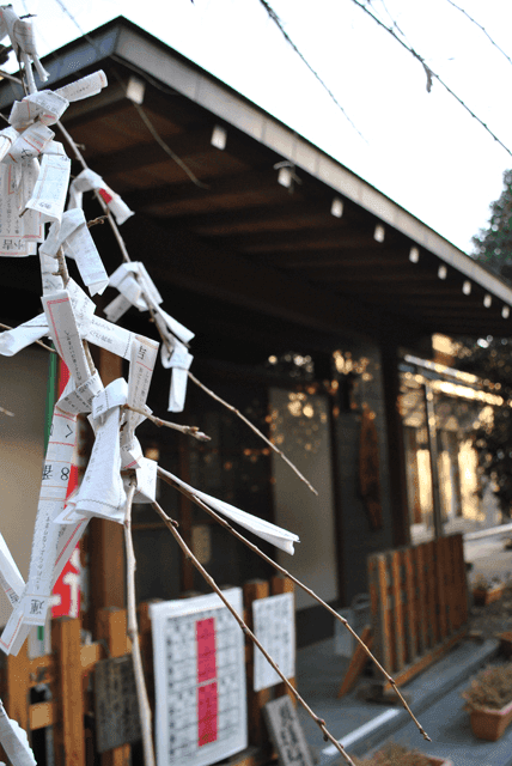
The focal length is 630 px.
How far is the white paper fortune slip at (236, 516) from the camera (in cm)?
66.1
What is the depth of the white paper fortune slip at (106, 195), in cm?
112.8
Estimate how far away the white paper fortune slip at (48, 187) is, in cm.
77.8
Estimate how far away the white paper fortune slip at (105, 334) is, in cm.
77.5
